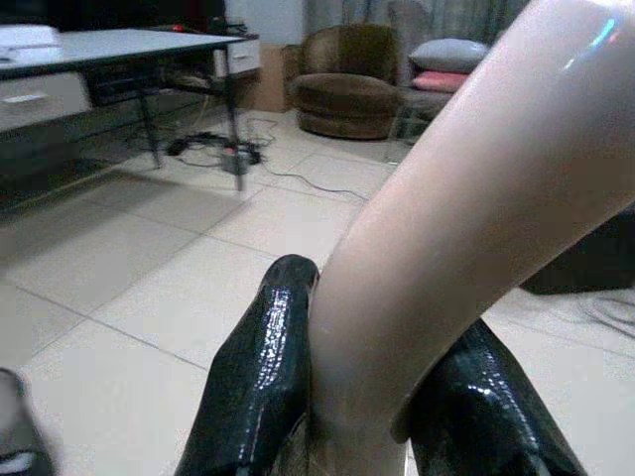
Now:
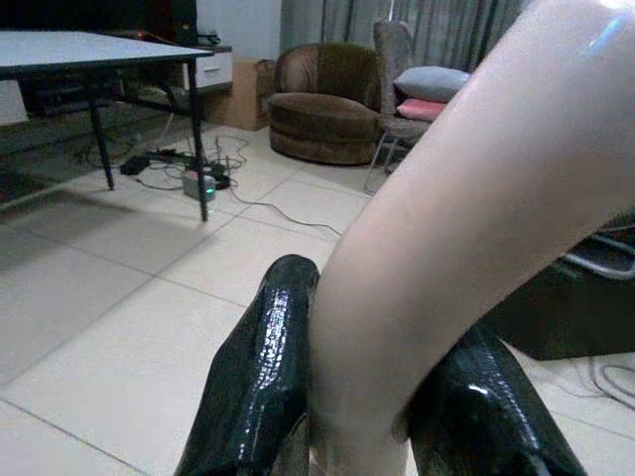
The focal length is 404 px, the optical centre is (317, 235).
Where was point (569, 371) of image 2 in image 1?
[565, 303]
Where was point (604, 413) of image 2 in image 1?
[592, 334]
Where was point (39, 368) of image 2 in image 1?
[116, 302]
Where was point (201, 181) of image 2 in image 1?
[236, 158]
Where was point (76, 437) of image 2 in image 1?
[149, 349]
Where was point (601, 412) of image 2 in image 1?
[590, 333]
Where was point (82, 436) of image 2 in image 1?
[154, 348]
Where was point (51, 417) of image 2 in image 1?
[129, 335]
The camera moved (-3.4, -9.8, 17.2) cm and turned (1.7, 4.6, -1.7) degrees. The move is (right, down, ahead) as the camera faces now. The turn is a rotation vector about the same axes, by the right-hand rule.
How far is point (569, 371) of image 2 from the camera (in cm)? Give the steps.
In image 1: (565, 303)
Lens distortion: small
With the camera's turn undone = (565, 303) rotated by (-1.7, -4.6, 1.7) degrees = (521, 319)
Parallax in y = 319 − 371 = -52 px
Pixels from centre = 319 − 235 = 84 px
Depth = (focal length × move down − pixels from centre × move ahead) ÷ parallax = (404 × (-9.8) − 84 × 17.2) ÷ (-52) = (-3959.2 − 1444.8) ÷ (-52) = -5404 ÷ (-52) = 103.9 cm
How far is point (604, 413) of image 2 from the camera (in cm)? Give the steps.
In image 1: (592, 334)
Lens distortion: small
With the camera's turn undone = (592, 334) rotated by (-1.7, -4.6, 1.7) degrees = (546, 349)
Parallax in y = 349 − 413 = -64 px
Pixels from centre = 349 − 235 = 114 px
Depth = (focal length × move down − pixels from centre × move ahead) ÷ parallax = (404 × (-9.8) − 114 × 17.2) ÷ (-64) = (-3959.2 − 1960.8) ÷ (-64) = -5920 ÷ (-64) = 92.5 cm
